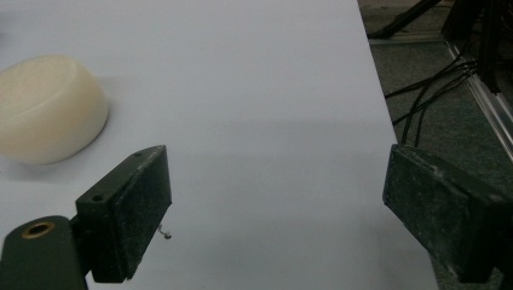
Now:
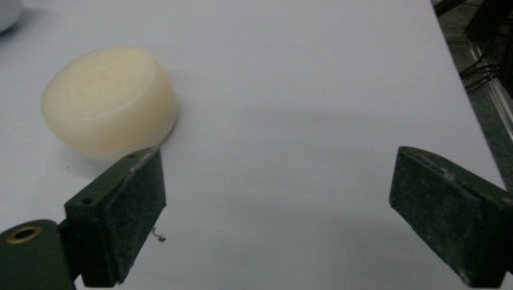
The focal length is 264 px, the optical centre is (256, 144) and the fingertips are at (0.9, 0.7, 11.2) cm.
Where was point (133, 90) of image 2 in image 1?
[50, 91]
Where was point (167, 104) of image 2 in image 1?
[89, 105]
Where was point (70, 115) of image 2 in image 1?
out of view
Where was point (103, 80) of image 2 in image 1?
[24, 85]
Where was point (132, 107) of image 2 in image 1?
[47, 108]
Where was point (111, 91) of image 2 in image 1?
[29, 94]
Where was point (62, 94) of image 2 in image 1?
out of view
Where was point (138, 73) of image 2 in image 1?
[58, 76]
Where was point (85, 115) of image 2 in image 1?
[0, 117]
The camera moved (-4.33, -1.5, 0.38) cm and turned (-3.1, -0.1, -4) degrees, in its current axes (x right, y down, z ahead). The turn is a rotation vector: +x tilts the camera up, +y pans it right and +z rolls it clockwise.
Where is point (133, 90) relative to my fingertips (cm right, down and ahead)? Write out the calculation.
Match in image 1: (50, 91)
Lens distortion: small
Corrected for the turn = (50, 91) rotated by (3.1, 0.1, 4) degrees = (53, 62)
Shift in x = 53 - 133 = -80 px
Pixels from centre = 53 - 256 = -203 px
Depth = (focal length * move right - pixels from centre * move ahead) / shift = (264 * (-4.33) - (-203) * 0.38) / (-80) = (-1143.12 - (-77.14)) / (-80) = -1065.98 / (-80) = 13.3 cm
Right of the camera = (x - centre x) * depth / focal length = (133 - 256) * 13.3 / 264 = -6.2 cm
Down from the camera = (y - centre y) * depth / focal length = (90 - 144) * 13.3 / 264 = -2.7 cm
From the fingertips = (right, down, depth) - fingertips = (-6.2, -2.7, 13.3) - (0.9, 0.7, 11.2) = (-7.1, -3.4, 2.1) cm
Between the fingers? no
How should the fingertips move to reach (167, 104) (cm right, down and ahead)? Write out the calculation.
Match in image 1: (89, 105)
Lens distortion: small
Corrected for the turn = (89, 105) rotated by (3.1, 0.1, 4) degrees = (92, 79)
Shift in x = 92 - 167 = -75 px
Pixels from centre = 92 - 256 = -164 px
Depth = (focal length * move right - pixels from centre * move ahead) / shift = (264 * (-4.33) - (-164) * 0.38) / (-75) = (-1143.12 - (-62.32)) / (-75) = -1080.8 / (-75) = 14.4 cm
Right of the camera = (x - centre x) * depth / focal length = (167 - 256) * 14.4 / 264 = -4.9 cm
Down from the camera = (y - centre y) * depth / focal length = (104 - 144) * 14.4 / 264 = -2.2 cm
From the fingertips = (right, down, depth) - fingertips = (-4.9, -2.2, 14.4) - (0.9, 0.7, 11.2) = (-5.8, -2.9, 3.2) cm
Between the fingers? no
